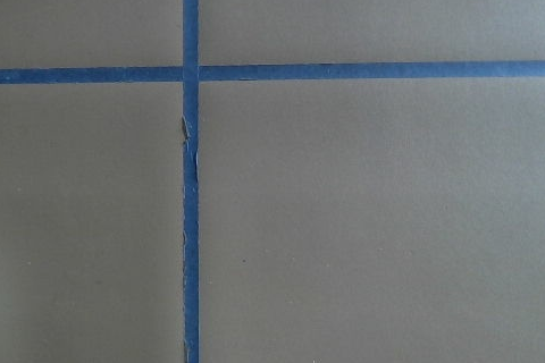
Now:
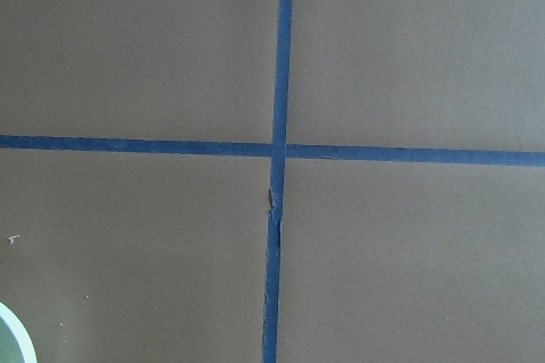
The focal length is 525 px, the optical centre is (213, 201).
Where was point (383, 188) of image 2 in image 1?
[307, 110]
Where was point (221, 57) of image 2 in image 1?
out of view
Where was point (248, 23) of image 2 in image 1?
out of view
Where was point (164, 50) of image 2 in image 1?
out of view
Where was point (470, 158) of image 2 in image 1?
[401, 71]
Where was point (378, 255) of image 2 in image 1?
[304, 184]
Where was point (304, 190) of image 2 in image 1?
[221, 116]
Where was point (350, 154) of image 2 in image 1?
[270, 74]
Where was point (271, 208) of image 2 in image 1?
[186, 138]
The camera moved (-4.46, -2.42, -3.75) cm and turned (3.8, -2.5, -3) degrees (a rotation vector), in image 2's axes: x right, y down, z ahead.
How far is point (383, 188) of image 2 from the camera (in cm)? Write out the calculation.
In image 1: (307, 110)
Lens distortion: small
Corrected for the turn = (307, 110) rotated by (-3.8, 2.5, 3) degrees = (334, 150)
Disparity in x = 334 - 383 = -49 px
Pixels from centre = 334 - 213 = 121 px
Depth = (focal length · move right - pixels from centre · move ahead) / disparity = (525 · (-4.46) - 121 · (-3.75)) / (-49) = (-2341.5 - (-453.75)) / (-49) = -1887.75 / (-49) = 38.5 cm
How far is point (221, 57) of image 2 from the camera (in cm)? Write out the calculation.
In image 1: out of view, so can't triangulate
Depth ≈ 39.7 cm
